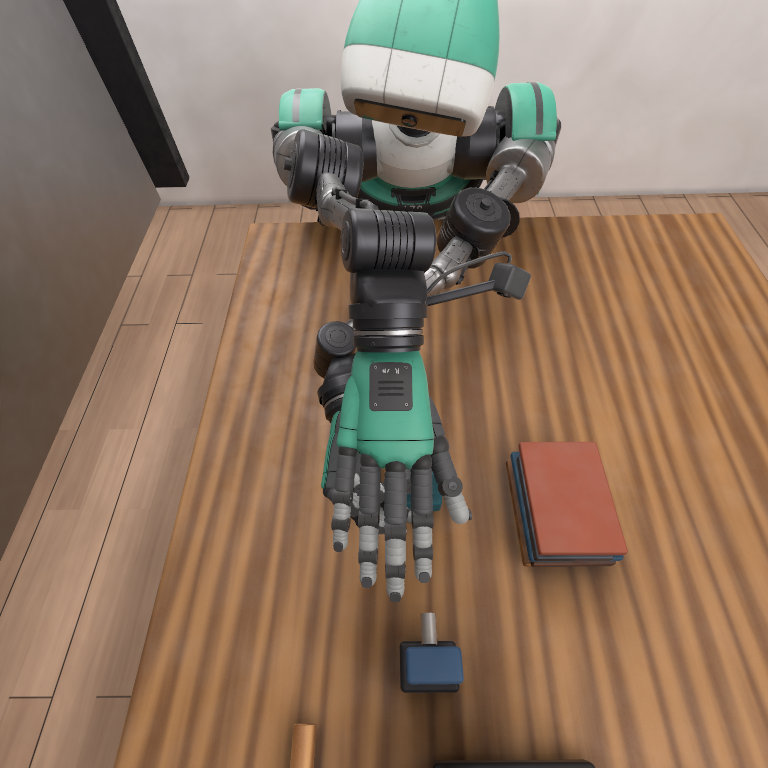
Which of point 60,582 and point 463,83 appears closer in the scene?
point 463,83

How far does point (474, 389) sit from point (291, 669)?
17.57 inches

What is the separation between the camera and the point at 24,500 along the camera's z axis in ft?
3.130

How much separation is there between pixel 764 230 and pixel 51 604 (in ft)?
10.021

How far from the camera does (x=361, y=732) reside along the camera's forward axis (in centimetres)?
46.6

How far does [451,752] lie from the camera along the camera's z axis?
455mm

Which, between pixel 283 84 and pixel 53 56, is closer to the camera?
pixel 53 56

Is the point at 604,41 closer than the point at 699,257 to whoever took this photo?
No

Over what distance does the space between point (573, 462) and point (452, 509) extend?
28.1cm

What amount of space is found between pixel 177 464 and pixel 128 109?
1127 mm

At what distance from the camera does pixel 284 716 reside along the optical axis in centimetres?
47.5

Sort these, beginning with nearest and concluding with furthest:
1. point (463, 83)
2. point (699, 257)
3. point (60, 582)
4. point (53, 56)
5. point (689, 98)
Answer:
point (463, 83) → point (699, 257) → point (53, 56) → point (60, 582) → point (689, 98)

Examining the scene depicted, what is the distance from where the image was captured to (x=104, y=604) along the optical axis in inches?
47.75

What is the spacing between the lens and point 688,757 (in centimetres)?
44.9

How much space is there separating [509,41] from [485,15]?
1332 millimetres

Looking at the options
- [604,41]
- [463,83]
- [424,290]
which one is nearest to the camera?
[424,290]

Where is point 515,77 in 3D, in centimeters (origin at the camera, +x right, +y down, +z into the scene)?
(51.7, -120.6, 173.5)

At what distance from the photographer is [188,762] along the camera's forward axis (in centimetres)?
45.5

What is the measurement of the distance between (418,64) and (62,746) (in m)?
1.591

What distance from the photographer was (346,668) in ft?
1.631

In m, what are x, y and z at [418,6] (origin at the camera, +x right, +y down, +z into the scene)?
(0.047, -0.510, 0.596)

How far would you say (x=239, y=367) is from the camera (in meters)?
0.730

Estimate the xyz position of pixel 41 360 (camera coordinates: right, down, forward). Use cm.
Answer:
(-78.2, -5.4, 100.7)
